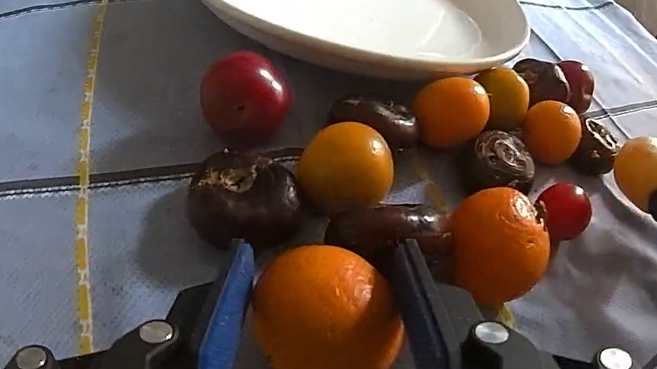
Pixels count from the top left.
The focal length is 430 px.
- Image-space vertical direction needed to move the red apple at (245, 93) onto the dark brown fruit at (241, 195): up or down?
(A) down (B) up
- (A) down
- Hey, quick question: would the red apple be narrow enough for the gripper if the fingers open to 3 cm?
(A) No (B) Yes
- (A) No
